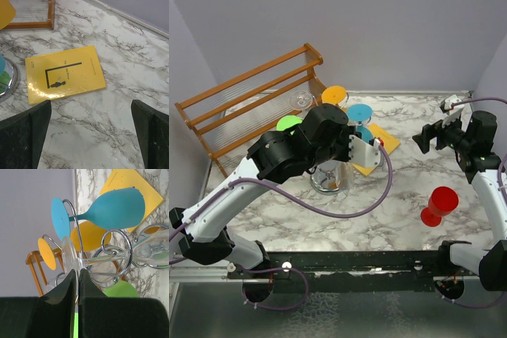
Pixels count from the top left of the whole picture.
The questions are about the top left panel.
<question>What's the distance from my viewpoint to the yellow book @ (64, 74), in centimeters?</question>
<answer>The depth is 40.2 centimeters.</answer>
